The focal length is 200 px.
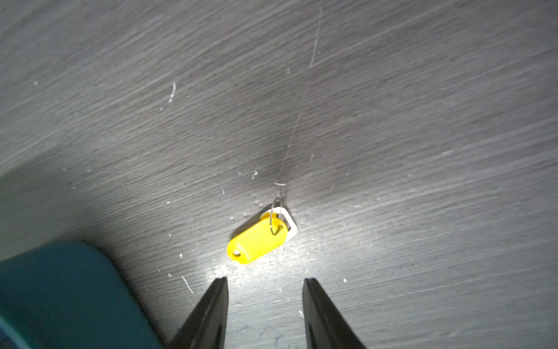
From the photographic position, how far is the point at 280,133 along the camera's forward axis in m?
0.123

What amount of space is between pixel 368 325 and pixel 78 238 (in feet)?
0.795

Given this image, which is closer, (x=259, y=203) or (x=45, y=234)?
(x=259, y=203)

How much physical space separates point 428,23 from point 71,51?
0.217 meters

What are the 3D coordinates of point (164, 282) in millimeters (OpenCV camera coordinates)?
(-90, 83, 163)

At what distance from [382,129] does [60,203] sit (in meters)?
0.248

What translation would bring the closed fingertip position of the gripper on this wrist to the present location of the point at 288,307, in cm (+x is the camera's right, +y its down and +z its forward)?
(1.2, 4.6, 5.7)

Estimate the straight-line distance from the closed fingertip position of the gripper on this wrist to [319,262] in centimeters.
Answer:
5.6

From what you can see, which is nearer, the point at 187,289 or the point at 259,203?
the point at 259,203

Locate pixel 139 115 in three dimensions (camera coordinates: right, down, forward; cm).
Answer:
(-9.0, -3.8, 13.3)

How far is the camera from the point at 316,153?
123mm

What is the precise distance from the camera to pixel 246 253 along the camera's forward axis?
0.138 m

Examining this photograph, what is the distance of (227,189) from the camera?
13.6 centimetres

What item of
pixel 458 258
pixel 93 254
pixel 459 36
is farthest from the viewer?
pixel 93 254

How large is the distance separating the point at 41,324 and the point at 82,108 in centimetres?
12.4

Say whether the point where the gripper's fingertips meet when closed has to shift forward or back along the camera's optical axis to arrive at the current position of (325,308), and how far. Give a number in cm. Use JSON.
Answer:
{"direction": "back", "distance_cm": 3.1}

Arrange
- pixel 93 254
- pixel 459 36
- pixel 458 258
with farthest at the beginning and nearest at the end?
pixel 93 254
pixel 458 258
pixel 459 36

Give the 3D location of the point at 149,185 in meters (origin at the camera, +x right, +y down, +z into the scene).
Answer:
(-0.090, 0.007, 0.144)

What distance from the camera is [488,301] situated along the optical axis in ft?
0.424

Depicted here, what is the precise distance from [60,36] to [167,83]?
7.8 centimetres

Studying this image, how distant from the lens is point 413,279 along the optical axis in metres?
0.133

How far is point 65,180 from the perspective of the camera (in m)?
0.154

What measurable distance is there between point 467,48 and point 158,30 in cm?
17.3

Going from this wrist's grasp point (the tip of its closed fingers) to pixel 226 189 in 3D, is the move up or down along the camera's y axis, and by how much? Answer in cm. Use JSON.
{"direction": "up", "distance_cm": 4.1}

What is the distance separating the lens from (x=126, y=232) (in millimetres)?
157

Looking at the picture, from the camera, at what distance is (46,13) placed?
12.6cm
